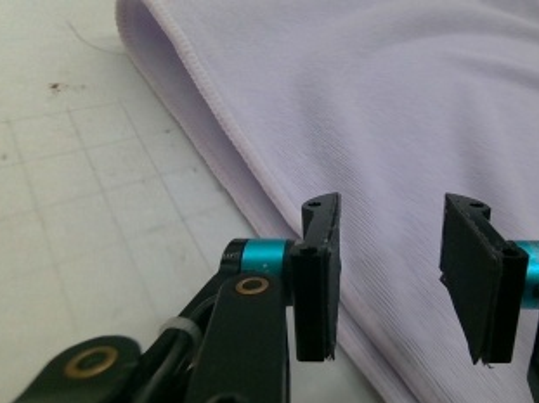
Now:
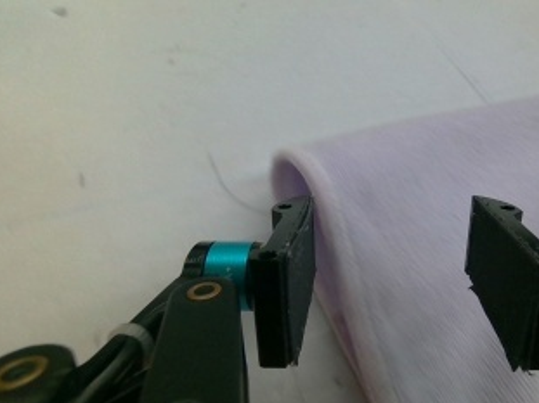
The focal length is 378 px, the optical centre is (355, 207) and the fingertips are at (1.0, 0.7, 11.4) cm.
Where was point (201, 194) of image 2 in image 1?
[61, 41]
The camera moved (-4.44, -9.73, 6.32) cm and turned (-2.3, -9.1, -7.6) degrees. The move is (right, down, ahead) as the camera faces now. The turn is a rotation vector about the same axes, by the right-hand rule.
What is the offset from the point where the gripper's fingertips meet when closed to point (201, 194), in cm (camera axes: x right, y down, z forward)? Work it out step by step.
In image 1: (61, 41)
Lens distortion: small
Corrected for the turn = (61, 41) rotated by (2.3, 9.1, 7.6) degrees = (165, 9)
Disparity in y = 9 - 194 = -185 px
Pixels from centre = 9 - 207 = -198 px
Depth = (focal length * move down - pixels from centre * move ahead) / disparity = (378 * (-9.73) - (-198) * 6.32) / (-185) = (-3677.94 - (-1251.36)) / (-185) = -2426.58 / (-185) = 13.1 cm
Right of the camera = (x - centre x) * depth / focal length = (201 - 355) * 13.1 / 378 = -5.3 cm
Down from the camera = (y - centre y) * depth / focal length = (194 - 207) * 13.1 / 378 = -0.5 cm
Offset = (right, down, depth) - fingertips = (-5.3, -0.5, 13.1) - (1.0, 0.7, 11.4) = (-6.3, -1.2, 1.7) cm
Between the fingers? no
